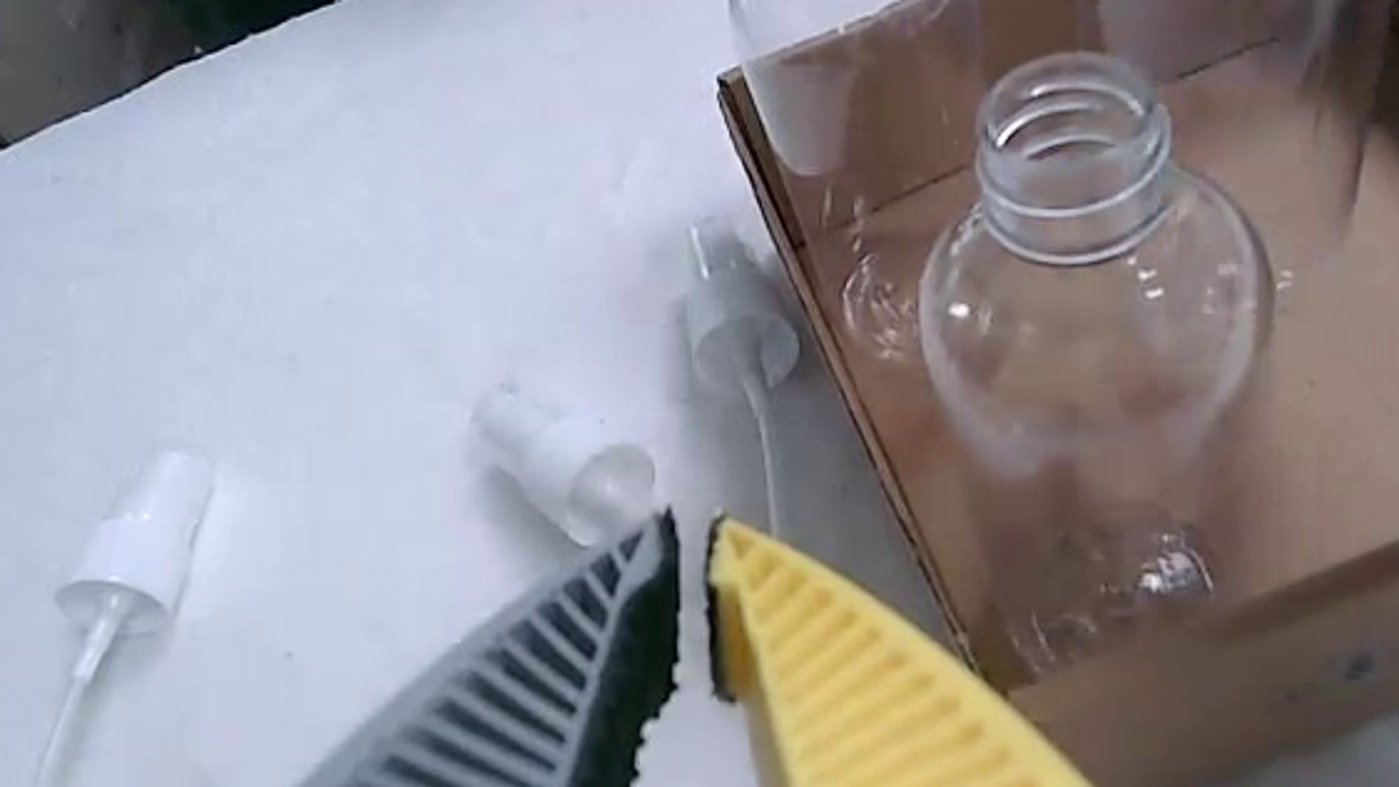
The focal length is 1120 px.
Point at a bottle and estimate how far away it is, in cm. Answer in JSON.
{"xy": [855, 23], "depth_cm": 18.9}
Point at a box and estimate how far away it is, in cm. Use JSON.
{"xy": [1392, 574], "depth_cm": 13.5}
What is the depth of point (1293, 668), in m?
0.15
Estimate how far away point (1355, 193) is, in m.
0.22
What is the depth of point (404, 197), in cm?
32.6
